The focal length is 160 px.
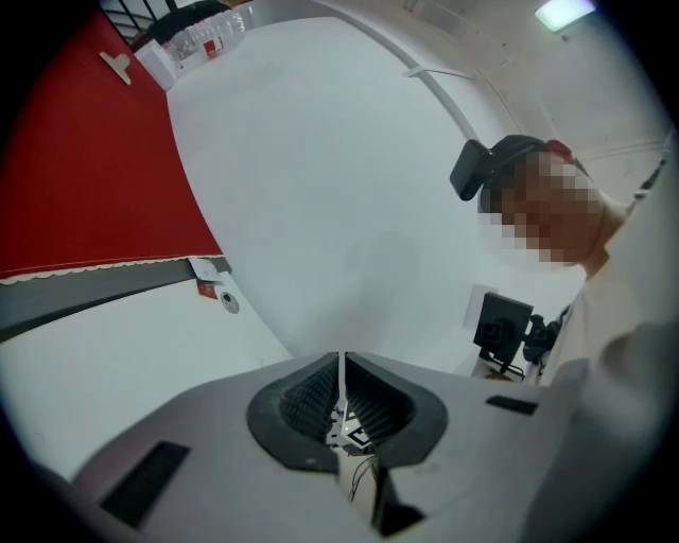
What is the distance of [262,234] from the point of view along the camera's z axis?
509 mm

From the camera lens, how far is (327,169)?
1.718ft

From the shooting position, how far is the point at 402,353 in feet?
2.201

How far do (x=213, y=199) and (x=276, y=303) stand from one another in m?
0.449

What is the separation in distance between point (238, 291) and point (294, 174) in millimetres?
443

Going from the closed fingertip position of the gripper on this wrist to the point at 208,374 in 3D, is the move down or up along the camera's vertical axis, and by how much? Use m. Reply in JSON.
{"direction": "down", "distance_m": 0.122}

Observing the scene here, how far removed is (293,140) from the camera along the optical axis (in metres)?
0.486

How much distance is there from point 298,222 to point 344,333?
1.478ft

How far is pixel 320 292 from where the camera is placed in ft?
1.871

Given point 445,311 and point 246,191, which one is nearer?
point 246,191

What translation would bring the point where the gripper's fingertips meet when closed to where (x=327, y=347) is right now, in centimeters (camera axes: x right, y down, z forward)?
(-7.2, 24.2, 48.7)

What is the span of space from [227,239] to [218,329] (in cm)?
33.9

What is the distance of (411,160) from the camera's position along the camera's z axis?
0.579 meters

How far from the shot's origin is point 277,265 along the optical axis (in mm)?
532

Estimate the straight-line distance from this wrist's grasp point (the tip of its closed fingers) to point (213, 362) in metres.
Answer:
0.296

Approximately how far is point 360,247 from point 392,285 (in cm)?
20.1

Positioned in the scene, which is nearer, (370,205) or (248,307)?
(248,307)

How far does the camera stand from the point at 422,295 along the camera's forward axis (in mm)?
657

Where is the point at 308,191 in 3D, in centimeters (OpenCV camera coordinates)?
(-12.4, -28.9, 52.1)

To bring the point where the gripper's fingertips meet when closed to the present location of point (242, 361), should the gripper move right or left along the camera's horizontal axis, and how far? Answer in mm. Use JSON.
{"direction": "left", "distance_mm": 233}

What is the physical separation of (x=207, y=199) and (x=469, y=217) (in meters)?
1.152

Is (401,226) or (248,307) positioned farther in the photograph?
(401,226)

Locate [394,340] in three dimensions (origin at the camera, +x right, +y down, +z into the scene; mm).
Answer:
(222, 299, 654)

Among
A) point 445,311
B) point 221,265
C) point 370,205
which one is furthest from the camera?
point 445,311

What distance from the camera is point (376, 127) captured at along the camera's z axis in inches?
21.16

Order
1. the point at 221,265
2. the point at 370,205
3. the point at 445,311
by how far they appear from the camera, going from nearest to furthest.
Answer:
the point at 221,265 < the point at 370,205 < the point at 445,311

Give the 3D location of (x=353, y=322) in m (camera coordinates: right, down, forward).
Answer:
(0.041, 0.195, 0.607)
